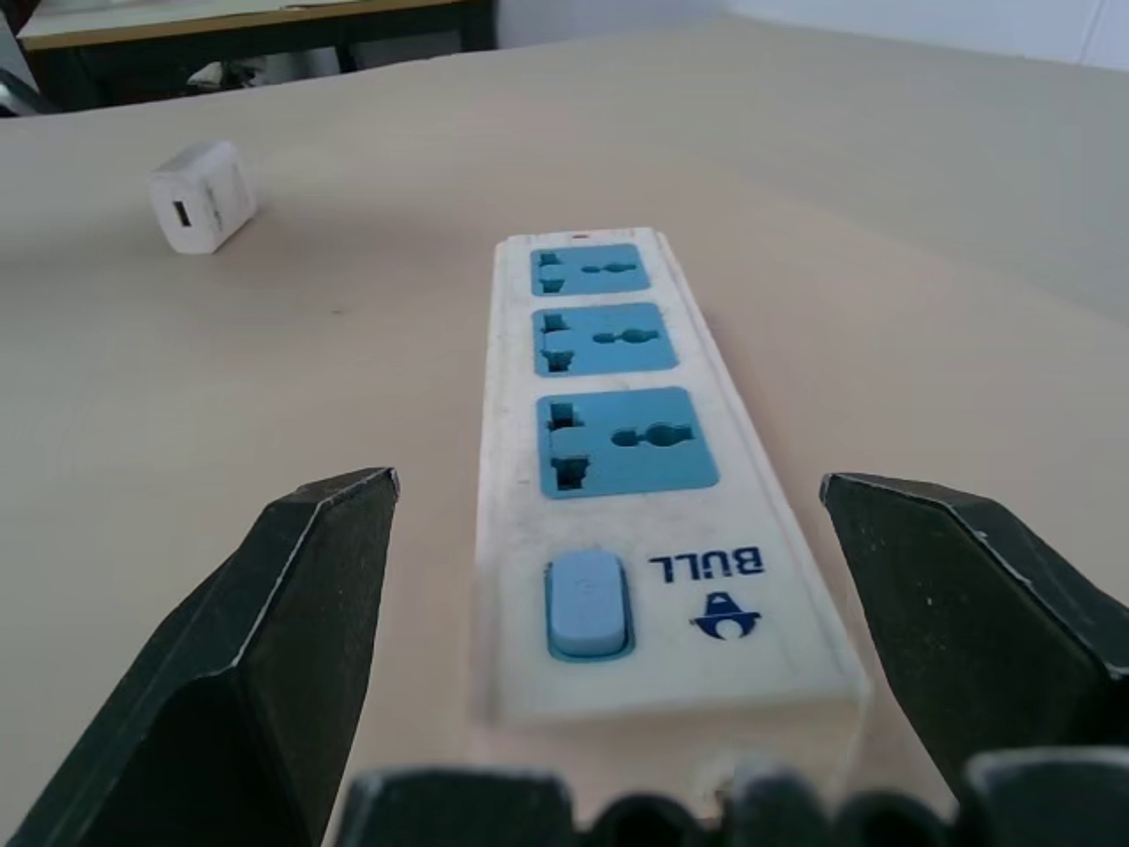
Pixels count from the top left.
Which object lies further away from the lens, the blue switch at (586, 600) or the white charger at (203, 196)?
the white charger
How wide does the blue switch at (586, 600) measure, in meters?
approximately 0.012 m
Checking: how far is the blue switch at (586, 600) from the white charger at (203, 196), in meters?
approximately 0.286 m
